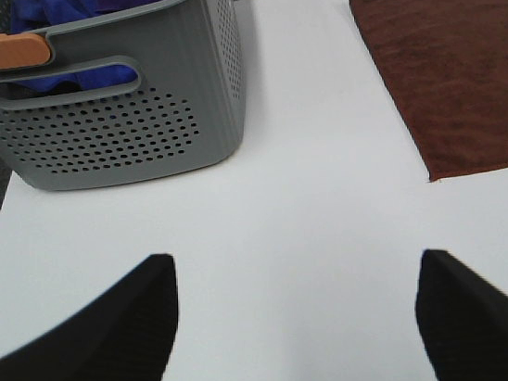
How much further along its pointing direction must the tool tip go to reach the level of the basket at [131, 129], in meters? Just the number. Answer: 0.297
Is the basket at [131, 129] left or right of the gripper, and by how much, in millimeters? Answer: 143 left
